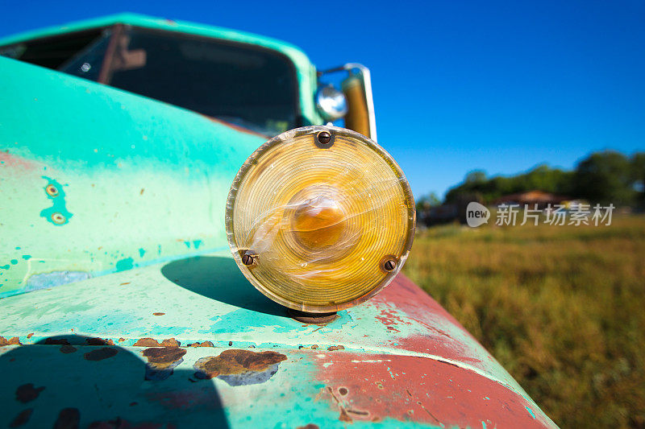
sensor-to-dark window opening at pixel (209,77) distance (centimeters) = 112
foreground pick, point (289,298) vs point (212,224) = point (289,298)
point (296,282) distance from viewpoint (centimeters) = 56
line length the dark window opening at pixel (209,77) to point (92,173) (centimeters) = 56
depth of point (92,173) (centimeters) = 68
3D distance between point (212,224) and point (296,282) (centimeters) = 38
